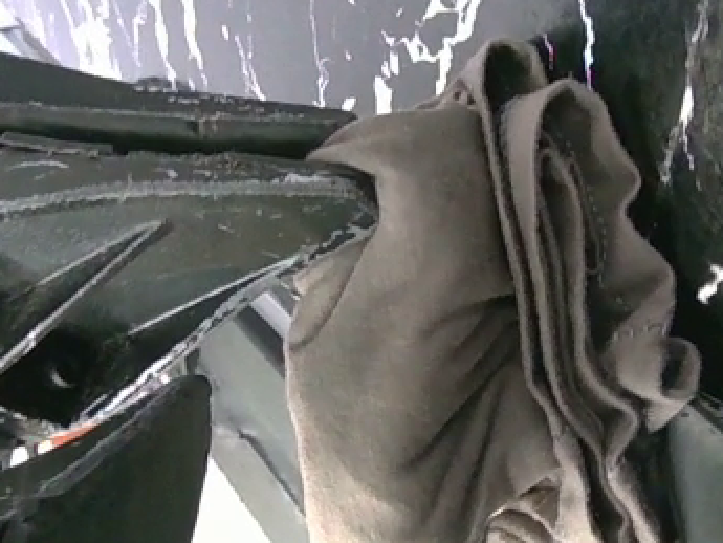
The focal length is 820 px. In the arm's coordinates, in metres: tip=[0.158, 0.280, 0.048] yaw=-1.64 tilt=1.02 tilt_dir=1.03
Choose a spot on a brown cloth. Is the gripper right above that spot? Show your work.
Brown cloth: pixel (485, 359)
Going straight down, the gripper lands at: (430, 400)
Error right in the image ≈ 0.008 m
Error up in the image ≈ 0.012 m
Image right, in the arm's axes = (cos(yaw), sin(yaw)) = (cos(-1.64), sin(-1.64)) = (-0.069, -0.998)
Image up, in the arm's axes = (-sin(yaw), cos(yaw)) = (0.998, -0.069)
Move = error right × image right + error up × image up = 0.008 × (-0.069, -0.998) + 0.012 × (0.998, -0.069) = (0.011, -0.009) m
Goal = tip + move = (0.158, 0.280) + (0.011, -0.009) = (0.169, 0.271) m
Length of the move = √(0.011² + (-0.009)²) = 0.014 m
Lined up (within 0.02 m)? 0.014 < 0.02, so yes
